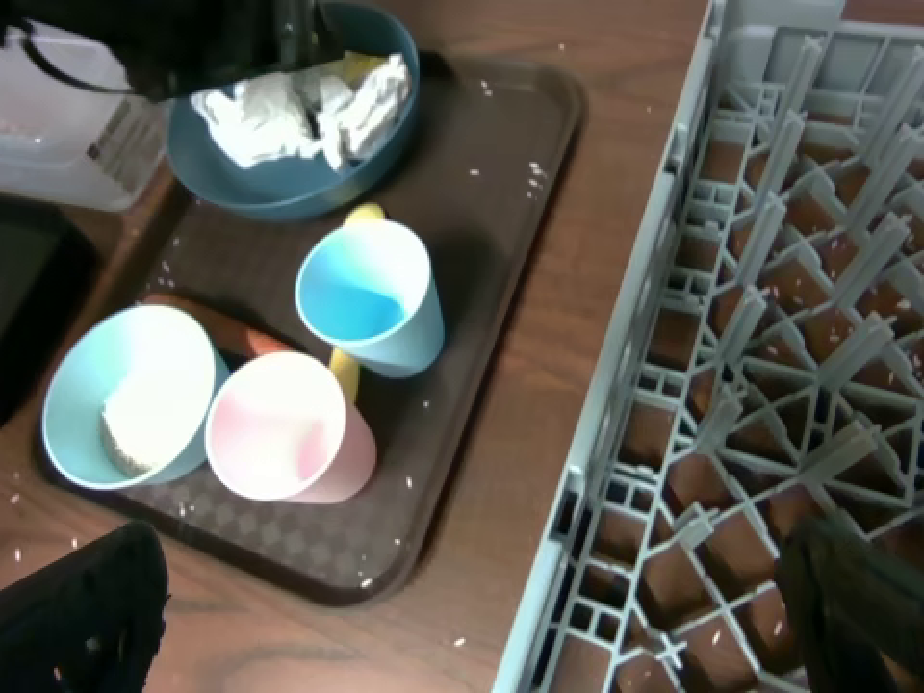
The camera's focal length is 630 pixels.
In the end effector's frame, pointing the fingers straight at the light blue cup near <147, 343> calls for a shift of 215 millimetres to the left and 105 millimetres down.
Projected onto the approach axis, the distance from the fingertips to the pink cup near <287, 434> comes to 249 millimetres.
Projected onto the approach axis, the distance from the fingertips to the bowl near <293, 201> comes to 360 millimetres.
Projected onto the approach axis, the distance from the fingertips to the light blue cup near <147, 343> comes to 311 millimetres.
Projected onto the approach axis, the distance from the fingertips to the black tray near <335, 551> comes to 213 millimetres.
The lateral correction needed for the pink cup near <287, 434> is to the left.
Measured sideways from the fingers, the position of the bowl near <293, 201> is 117 millimetres to the left.
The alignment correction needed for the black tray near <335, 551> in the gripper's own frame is 75 millimetres to the left and 194 millimetres down.
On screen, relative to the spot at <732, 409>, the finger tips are lower.
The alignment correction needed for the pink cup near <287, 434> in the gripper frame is 106 millimetres to the left and 136 millimetres down.
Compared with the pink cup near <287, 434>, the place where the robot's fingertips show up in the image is lower.
